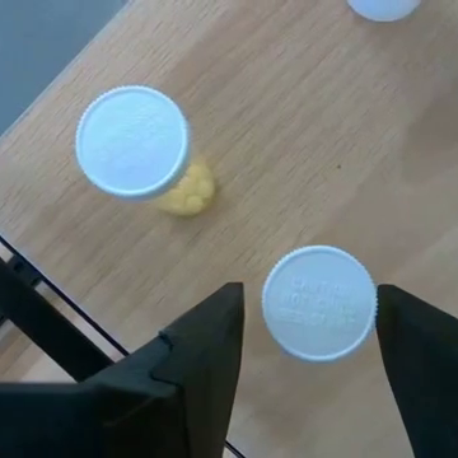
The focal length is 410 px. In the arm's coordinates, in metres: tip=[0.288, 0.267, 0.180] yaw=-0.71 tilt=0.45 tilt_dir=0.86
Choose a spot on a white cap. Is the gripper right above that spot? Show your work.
White cap: at (318, 290)
Spot straight below the gripper: (318, 304)
Gap right in the picture ≈ 0.000 m
Gap up in the picture ≈ 0.004 m
Picture right, in the arm's axes = (cos(yaw), sin(yaw)) = (cos(-0.71), sin(-0.71)) = (0.758, -0.652)
Picture up, in the arm's axes = (-sin(yaw), cos(yaw)) = (0.652, 0.758)
Move = gap right × picture right + gap up × picture up = 0.000 × (0.758, -0.652) + 0.004 × (0.652, 0.758) = (0.003, 0.003) m
Target = tip + move = (0.288, 0.267) + (0.003, 0.003) = (0.291, 0.270) m
Distance to move = √(0.003² + 0.003²) = 0.004 m
Lined up (within 0.02 m)? 0.004 < 0.02, so yes
